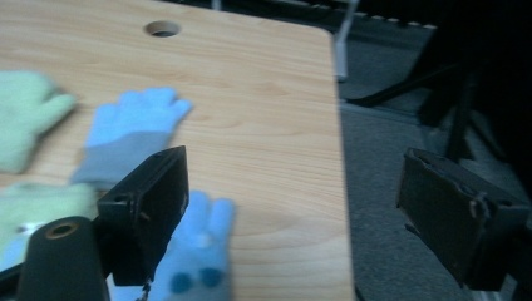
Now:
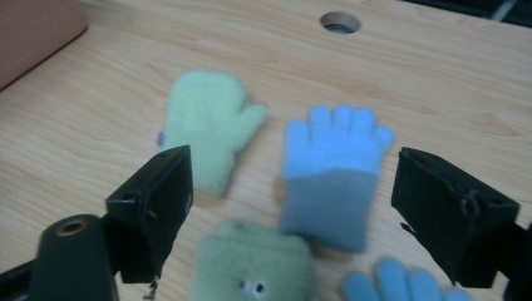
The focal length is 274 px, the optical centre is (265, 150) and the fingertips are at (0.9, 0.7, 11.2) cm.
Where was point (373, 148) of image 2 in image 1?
[169, 115]
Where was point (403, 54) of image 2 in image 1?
[212, 48]
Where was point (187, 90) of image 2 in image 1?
out of view
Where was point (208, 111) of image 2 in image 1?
[9, 102]
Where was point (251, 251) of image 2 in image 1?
[30, 200]
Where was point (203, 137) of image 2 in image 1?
[2, 124]
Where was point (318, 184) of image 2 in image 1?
[113, 146]
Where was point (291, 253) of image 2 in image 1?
[71, 195]
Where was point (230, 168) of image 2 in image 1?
[29, 147]
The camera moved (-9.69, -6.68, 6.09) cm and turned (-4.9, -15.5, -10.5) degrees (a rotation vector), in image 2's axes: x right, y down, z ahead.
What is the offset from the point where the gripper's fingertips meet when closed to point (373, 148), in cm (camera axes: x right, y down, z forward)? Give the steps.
In image 1: (169, 115)
Lens distortion: small
Without the rotation = (169, 115) rotated by (4.9, 15.5, 10.5) degrees = (255, 84)
Disparity in x = 255 - 373 = -118 px
Pixels from centre = 255 - 265 = -10 px
Depth = (focal length * move right - pixels from centre * move ahead) / disparity = (274 * (-9.69) - (-10) * 6.09) / (-118) = (-2655.06 - (-60.9)) / (-118) = -2594.16 / (-118) = 22.0 cm
Right of the camera = (x - centre x) * depth / focal length = (373 - 265) * 22.0 / 274 = 8.7 cm
Down from the camera = (y - centre y) * depth / focal length = (148 - 150) * 22.0 / 274 = -0.2 cm
Offset = (right, down, depth) - fingertips = (8.7, -0.2, 22.0) - (0.9, 0.7, 11.2) = (7.8, -0.9, 10.8) cm
Between the fingers? no
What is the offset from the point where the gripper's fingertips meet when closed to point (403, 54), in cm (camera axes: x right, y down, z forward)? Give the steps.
In image 1: (212, 48)
Lens distortion: small
Without the rotation = (212, 48) rotated by (4.9, 15.5, 10.5) degrees = (308, 20)
Disparity in x = 308 - 403 = -95 px
Pixels from centre = 308 - 265 = 43 px
Depth = (focal length * move right - pixels from centre * move ahead) / disparity = (274 * (-9.69) - 43 * 6.09) / (-95) = (-2655.06 - 261.87) / (-95) = -2916.93 / (-95) = 30.7 cm
Right of the camera = (x - centre x) * depth / focal length = (403 - 265) * 30.7 / 274 = 15.5 cm
Down from the camera = (y - centre y) * depth / focal length = (54 - 150) * 30.7 / 274 = -10.8 cm
Offset = (right, down, depth) - fingertips = (15.5, -10.8, 30.7) - (0.9, 0.7, 11.2) = (14.6, -11.5, 19.5) cm
Between the fingers? no
